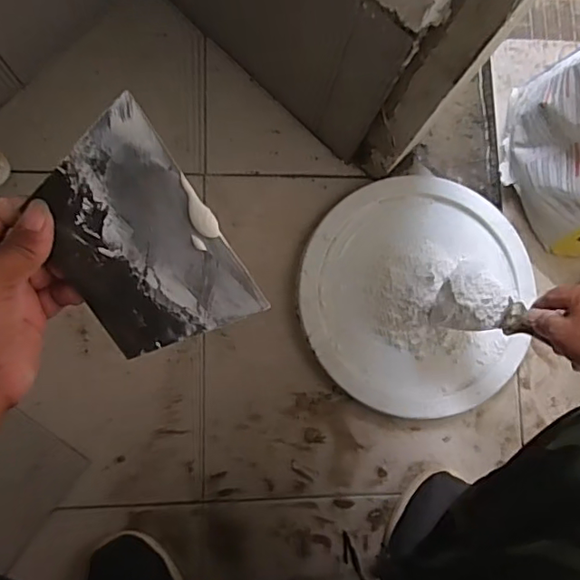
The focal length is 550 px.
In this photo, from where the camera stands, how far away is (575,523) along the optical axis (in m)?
0.310

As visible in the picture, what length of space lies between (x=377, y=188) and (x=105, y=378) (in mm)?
415

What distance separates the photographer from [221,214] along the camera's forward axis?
27.64 inches

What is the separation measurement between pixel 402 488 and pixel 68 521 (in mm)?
405

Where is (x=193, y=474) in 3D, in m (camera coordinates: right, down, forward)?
(-0.118, 0.225, 0.673)

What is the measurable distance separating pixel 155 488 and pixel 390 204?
1.510 ft

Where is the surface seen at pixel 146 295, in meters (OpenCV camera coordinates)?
(-0.090, 0.004, 0.347)

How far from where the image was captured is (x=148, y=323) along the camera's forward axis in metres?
0.352

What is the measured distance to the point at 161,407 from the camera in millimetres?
677

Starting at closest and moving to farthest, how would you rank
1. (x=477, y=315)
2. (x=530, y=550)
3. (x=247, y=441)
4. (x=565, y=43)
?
(x=530, y=550) < (x=477, y=315) < (x=247, y=441) < (x=565, y=43)

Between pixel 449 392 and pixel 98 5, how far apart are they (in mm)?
693

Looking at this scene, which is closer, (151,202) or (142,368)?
(151,202)

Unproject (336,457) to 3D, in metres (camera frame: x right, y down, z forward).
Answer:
(0.058, 0.209, 0.690)

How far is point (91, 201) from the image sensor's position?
1.102 ft

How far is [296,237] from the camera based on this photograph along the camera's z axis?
0.715m

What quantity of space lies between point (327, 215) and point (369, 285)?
0.347 ft

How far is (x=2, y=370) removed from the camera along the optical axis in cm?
30.7

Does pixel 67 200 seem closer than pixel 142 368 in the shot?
Yes

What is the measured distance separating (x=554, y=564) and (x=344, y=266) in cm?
43.5

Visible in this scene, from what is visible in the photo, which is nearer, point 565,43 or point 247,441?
point 247,441

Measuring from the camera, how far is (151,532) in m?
0.662

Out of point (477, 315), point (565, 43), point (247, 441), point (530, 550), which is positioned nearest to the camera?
point (530, 550)

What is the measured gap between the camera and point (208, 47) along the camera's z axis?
743 mm
